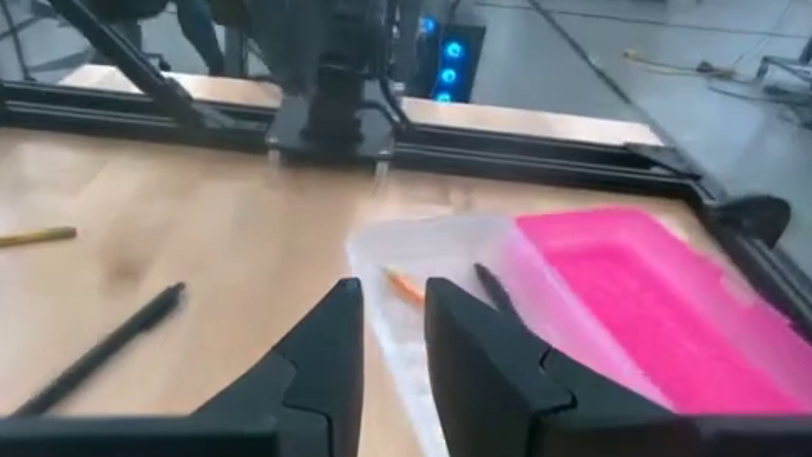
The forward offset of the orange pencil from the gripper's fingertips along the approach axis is 10 in.
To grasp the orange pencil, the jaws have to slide right.
